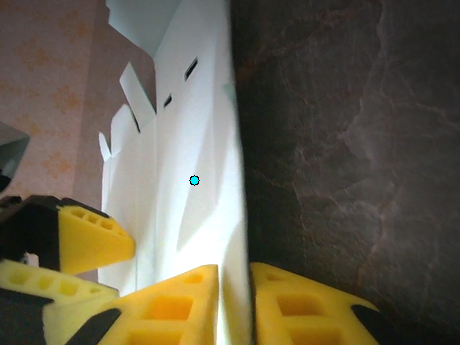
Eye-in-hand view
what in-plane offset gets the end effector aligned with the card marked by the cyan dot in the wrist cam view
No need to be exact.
20 millimetres left / 6 millimetres up
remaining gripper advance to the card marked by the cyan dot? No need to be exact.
about 57 millimetres
